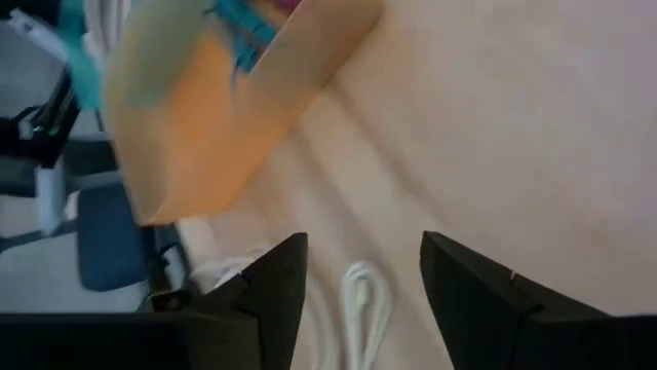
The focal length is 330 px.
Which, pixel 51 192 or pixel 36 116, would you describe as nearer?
pixel 36 116

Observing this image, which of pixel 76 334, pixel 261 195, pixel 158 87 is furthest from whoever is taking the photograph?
pixel 158 87

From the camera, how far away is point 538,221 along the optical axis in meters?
0.170

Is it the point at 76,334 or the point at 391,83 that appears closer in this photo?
the point at 76,334

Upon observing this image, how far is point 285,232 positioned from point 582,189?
0.195 m

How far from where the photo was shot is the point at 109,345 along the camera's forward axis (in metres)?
0.035

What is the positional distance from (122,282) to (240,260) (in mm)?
974

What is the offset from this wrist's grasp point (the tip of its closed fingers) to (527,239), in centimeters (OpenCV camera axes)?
(9.3, 0.9, 6.3)

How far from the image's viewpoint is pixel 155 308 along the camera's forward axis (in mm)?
283

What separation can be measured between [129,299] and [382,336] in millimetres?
2265

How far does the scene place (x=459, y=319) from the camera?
80mm

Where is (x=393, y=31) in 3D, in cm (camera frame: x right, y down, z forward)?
(4.4, -10.6, 22.4)

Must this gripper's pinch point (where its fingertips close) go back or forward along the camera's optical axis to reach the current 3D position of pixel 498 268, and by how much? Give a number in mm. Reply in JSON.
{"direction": "back", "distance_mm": 33}

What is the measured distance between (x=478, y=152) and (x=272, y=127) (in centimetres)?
15.0

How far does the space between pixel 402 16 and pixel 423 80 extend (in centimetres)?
4.9

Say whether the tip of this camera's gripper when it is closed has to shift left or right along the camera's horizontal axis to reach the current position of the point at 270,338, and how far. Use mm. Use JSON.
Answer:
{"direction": "left", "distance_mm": 22}

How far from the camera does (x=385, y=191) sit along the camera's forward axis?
220mm

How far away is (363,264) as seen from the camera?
0.221 m

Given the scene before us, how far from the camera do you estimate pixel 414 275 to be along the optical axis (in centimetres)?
20.5

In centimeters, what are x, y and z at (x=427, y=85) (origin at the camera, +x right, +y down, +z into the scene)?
(6.2, -6.4, 20.8)

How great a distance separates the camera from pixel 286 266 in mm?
78

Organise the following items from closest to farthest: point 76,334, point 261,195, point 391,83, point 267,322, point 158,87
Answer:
point 76,334 < point 267,322 < point 391,83 < point 261,195 < point 158,87

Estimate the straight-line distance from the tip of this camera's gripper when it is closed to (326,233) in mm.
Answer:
137

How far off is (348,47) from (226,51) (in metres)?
0.150

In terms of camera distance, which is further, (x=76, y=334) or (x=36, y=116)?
(x=36, y=116)

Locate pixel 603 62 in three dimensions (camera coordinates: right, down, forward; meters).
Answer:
(0.133, -0.061, 0.159)

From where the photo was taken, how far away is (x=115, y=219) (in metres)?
1.034
